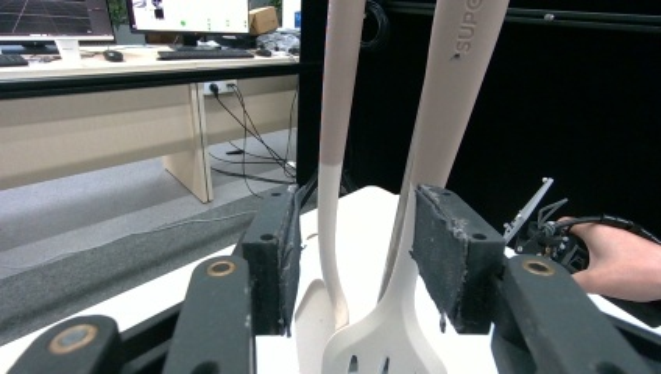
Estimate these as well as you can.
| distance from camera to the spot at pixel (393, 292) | 19.8 centimetres |
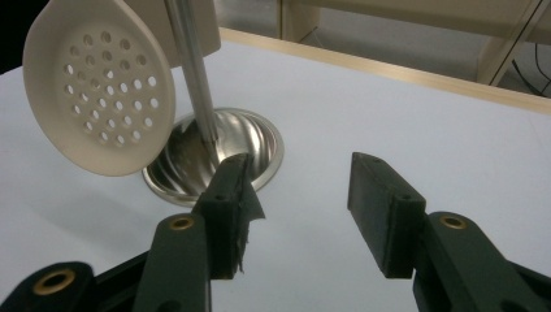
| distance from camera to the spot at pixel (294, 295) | 20.2 centimetres |
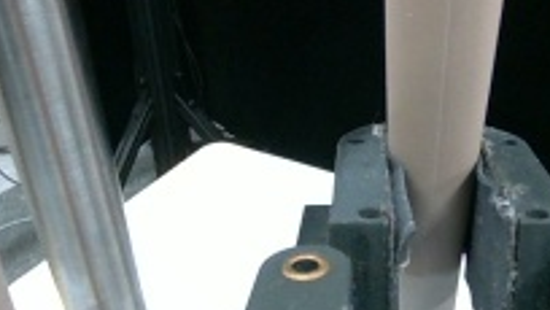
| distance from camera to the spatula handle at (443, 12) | 7.6 centimetres |
